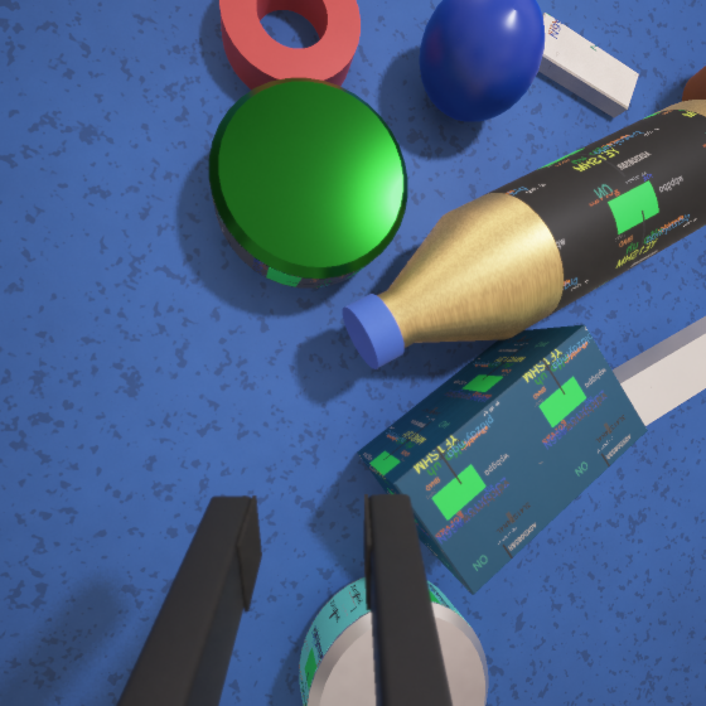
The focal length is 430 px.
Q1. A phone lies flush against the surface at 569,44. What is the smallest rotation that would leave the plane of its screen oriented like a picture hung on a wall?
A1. ~90°

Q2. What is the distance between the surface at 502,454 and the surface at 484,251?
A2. ~8.2 cm

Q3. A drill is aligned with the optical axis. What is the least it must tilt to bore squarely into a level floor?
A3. ~14°

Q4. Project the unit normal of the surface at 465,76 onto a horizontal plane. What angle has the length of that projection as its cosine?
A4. ~27°

